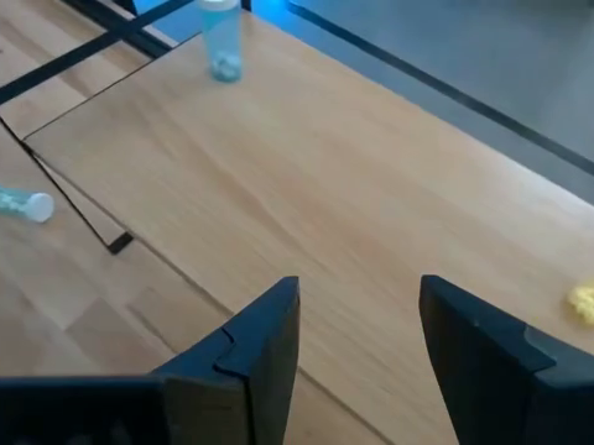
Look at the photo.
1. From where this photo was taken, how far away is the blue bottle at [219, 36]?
26.6cm.
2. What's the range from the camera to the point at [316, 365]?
19.2cm.
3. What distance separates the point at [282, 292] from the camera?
9.4cm.
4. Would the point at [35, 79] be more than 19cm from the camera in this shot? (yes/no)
Yes.
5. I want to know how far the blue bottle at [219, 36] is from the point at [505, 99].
187.2cm.
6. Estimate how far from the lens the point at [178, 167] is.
25.2cm.
